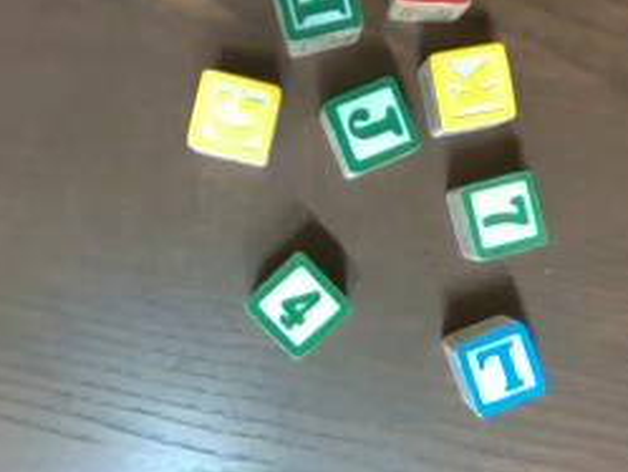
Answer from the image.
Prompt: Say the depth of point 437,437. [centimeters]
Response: Approximately 34.8 centimeters.

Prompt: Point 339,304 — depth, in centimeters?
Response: Depth: 31.5 centimeters.

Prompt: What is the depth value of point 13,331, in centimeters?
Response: That's 34.2 centimeters.

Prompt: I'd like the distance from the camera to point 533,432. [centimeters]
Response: Close to 35.0 centimeters.

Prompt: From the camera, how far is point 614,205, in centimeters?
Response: It's about 34.9 centimeters away.

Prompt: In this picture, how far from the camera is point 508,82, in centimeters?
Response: It's roughly 31.6 centimeters from the lens.

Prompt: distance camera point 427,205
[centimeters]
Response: About 34.6 centimeters.

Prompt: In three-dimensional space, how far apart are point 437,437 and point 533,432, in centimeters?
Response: That's roughly 4.3 centimeters.

